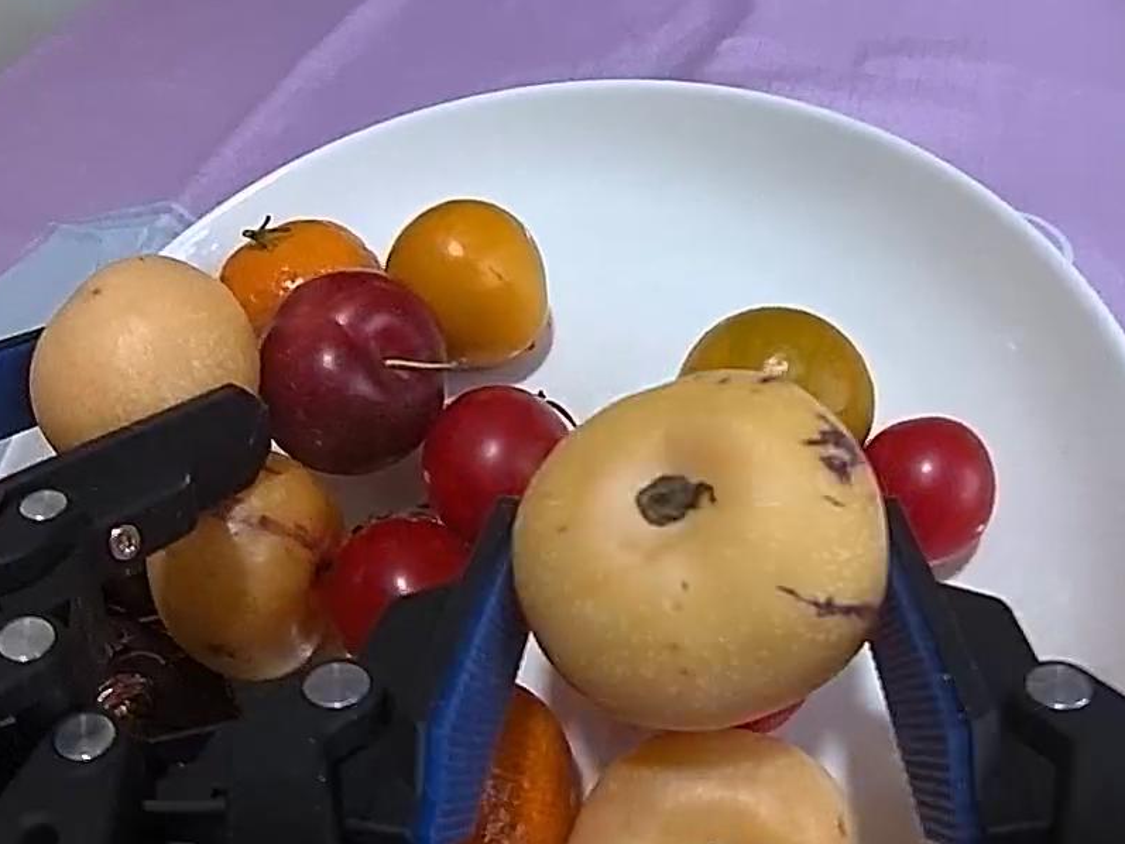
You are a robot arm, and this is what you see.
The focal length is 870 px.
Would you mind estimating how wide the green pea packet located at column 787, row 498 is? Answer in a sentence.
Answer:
I can't tell, because I don't see any green pea packet.
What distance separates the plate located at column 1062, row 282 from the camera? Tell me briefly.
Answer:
About 170mm.
